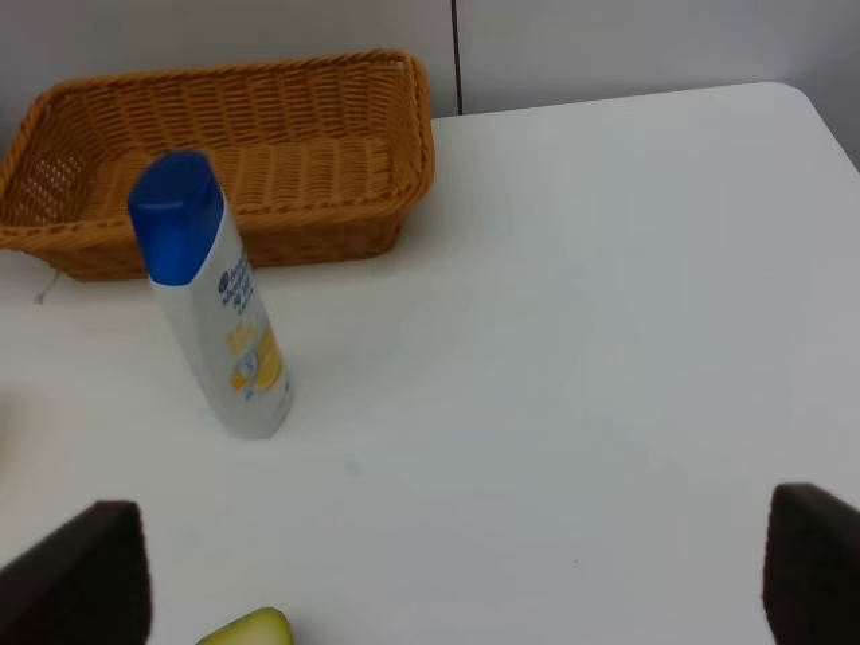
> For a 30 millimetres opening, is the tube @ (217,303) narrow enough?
nope
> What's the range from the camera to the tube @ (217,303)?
39.1 centimetres
